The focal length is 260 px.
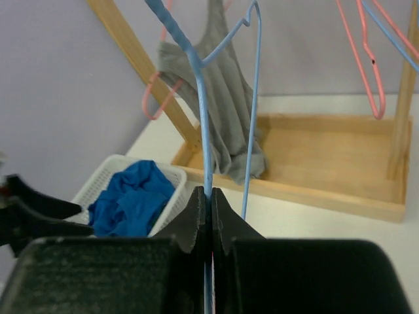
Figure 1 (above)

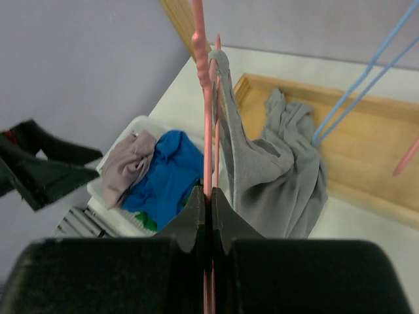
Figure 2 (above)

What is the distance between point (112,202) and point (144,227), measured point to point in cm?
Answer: 9.5cm
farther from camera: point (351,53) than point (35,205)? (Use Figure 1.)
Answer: yes
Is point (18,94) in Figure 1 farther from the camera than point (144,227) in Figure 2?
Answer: yes
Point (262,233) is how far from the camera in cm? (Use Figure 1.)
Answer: 57.7cm
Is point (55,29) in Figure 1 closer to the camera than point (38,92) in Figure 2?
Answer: no
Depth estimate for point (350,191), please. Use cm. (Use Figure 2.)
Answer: 49.6cm
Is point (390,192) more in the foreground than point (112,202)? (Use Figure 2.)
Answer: yes
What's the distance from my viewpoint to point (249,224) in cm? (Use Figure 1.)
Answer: 60.4cm
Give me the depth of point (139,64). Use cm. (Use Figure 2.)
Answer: 85.9cm
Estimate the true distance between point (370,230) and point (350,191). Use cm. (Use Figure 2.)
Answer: 8.8cm
